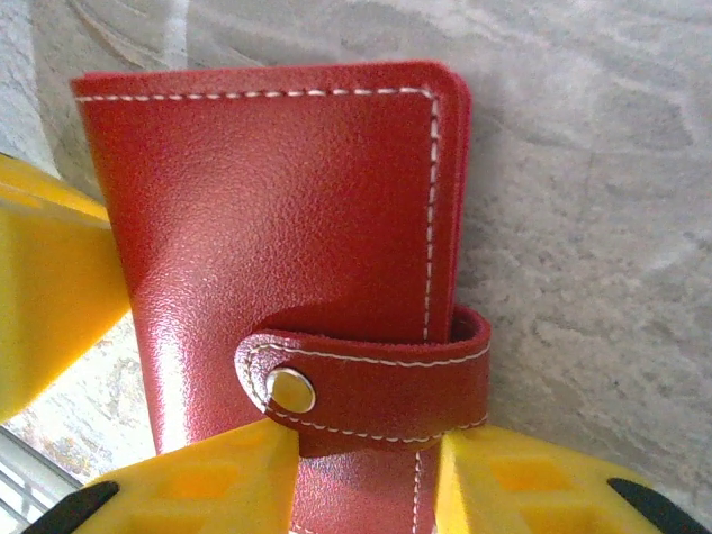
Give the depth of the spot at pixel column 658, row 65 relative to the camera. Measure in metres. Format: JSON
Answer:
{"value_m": 0.058}
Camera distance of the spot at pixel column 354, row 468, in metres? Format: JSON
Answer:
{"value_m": 0.088}
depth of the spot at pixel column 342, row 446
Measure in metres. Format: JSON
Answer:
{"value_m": 0.081}
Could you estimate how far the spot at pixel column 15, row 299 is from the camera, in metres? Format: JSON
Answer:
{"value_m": 0.066}
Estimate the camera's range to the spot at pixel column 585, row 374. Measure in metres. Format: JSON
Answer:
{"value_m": 0.076}
